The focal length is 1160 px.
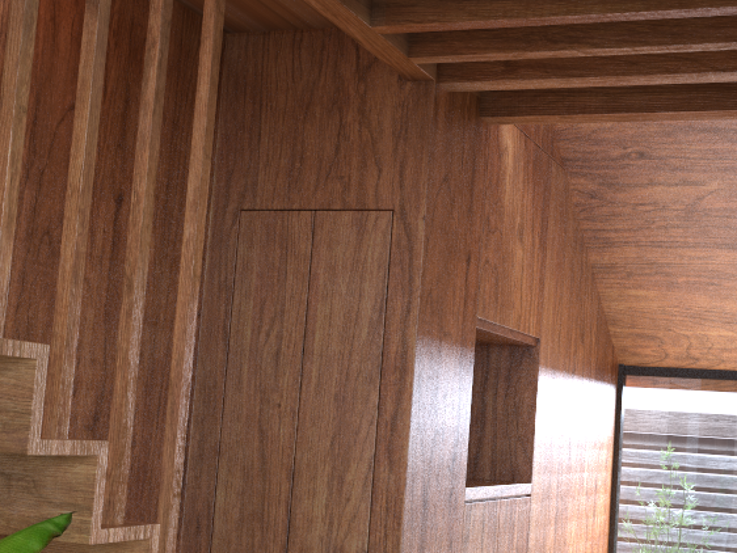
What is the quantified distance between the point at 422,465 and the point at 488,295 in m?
0.85

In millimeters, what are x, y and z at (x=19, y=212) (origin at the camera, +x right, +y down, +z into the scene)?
(-969, -175, 3371)

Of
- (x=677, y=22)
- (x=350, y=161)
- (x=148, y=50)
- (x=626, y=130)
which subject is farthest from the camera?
(x=626, y=130)

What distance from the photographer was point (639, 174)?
531 cm

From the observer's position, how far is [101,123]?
3.69 meters

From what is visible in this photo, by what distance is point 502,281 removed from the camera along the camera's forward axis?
4.63m

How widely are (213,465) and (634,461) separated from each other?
315 cm

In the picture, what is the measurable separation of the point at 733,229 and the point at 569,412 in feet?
3.87

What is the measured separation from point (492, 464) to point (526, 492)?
227 millimetres

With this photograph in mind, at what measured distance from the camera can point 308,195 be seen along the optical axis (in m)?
4.08

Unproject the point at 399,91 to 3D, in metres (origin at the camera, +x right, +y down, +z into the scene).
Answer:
(0.11, -0.63, 4.00)

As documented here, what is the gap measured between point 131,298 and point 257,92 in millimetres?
1843

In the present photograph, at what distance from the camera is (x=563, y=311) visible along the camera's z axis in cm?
545

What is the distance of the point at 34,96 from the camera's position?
3426 millimetres

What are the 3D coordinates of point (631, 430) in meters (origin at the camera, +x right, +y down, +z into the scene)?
(1.49, 0.88, 6.48)

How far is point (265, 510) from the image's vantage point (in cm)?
398

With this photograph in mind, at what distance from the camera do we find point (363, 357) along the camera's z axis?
12.8 feet

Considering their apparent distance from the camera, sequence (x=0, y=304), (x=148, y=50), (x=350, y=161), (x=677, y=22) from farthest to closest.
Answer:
(x=350, y=161) > (x=677, y=22) > (x=148, y=50) > (x=0, y=304)

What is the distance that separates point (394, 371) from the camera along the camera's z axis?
12.6 ft

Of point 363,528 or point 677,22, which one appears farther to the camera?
point 363,528

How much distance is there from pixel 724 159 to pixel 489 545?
2.01 meters

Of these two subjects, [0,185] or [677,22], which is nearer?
[0,185]

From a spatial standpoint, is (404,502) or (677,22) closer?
(677,22)
